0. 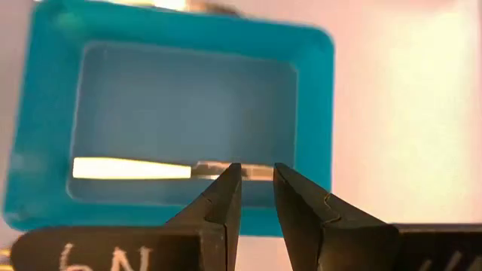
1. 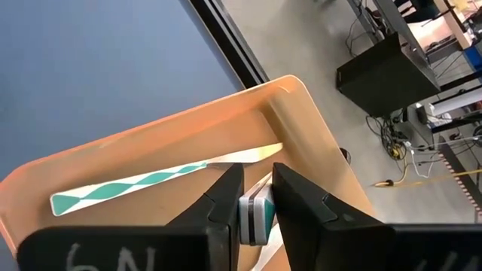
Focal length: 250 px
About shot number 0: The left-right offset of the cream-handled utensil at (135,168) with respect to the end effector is 12 cm left.
